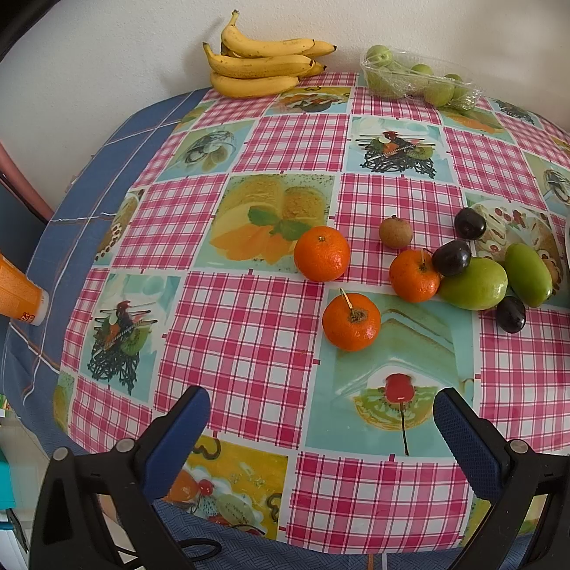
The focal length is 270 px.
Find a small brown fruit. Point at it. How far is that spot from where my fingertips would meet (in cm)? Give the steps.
Where the fingertips would meet: at (319, 379), depth ≈ 13.1 cm
Small brown fruit: at (393, 230), depth ≈ 19.3 cm
Forward = object depth − fingertip depth = 19.3 − 13.1 = 6.2 cm
Right of the fingertips ≈ 5.7 cm
Down from the fingertips ≈ -9.4 cm
Straight-line distance = √(forward² + right² + down²) = √(6.2² + 5.7² + (-9.4)²) = 12.6 cm
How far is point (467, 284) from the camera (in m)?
0.164
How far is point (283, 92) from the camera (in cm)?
33.6
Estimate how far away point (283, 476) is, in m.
0.155
